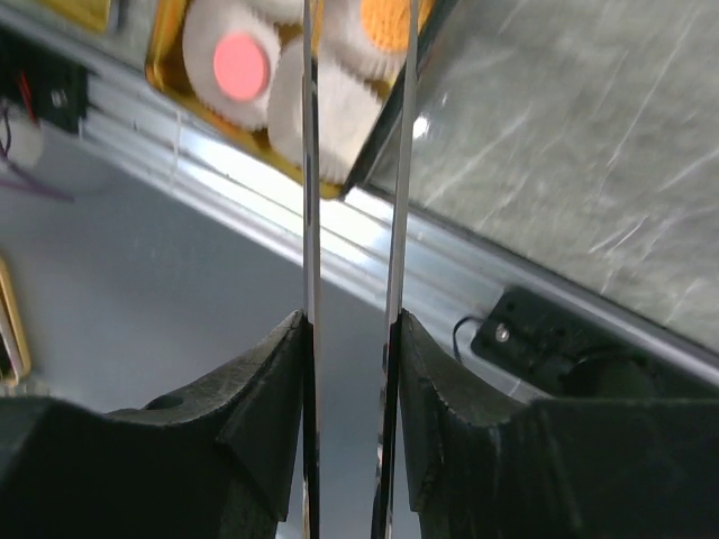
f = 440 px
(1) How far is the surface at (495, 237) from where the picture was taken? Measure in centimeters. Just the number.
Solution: 32.1
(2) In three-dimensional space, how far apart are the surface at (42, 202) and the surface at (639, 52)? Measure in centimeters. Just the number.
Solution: 57.5
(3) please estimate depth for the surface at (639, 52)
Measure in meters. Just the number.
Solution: 0.248
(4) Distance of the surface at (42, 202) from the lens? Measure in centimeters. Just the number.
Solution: 48.9
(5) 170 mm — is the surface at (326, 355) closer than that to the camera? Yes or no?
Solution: No.
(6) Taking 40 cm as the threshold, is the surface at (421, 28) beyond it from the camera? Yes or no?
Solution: No.
